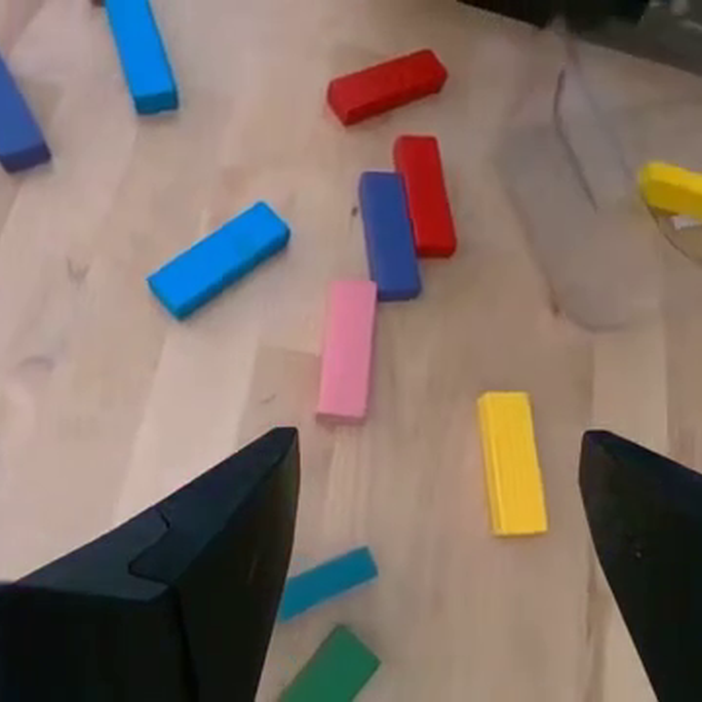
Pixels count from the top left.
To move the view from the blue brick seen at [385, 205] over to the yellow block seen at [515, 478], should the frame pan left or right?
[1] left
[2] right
[2] right
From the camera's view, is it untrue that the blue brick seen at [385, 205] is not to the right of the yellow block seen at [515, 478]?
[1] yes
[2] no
[2] no
